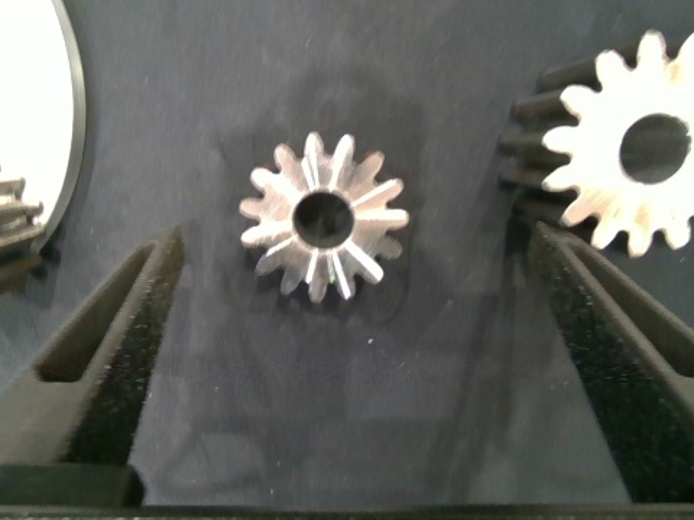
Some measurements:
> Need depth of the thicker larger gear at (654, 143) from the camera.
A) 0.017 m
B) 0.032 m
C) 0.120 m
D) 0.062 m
C
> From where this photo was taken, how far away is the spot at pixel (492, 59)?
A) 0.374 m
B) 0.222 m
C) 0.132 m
C
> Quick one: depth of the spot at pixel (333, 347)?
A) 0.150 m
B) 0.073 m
A
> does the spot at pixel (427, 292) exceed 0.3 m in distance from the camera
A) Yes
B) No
B
